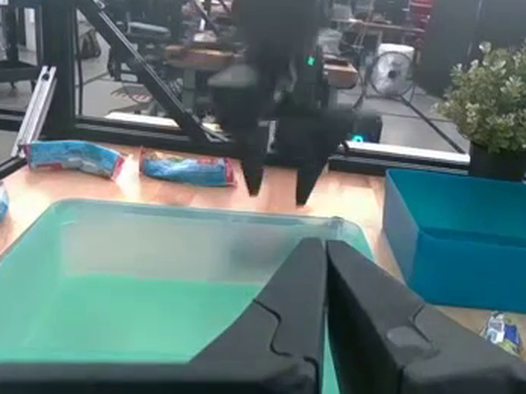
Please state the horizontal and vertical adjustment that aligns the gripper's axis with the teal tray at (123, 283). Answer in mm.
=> 148 millimeters to the left, then 170 millimeters down
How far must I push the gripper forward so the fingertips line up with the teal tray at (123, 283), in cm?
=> 27.0 centimeters
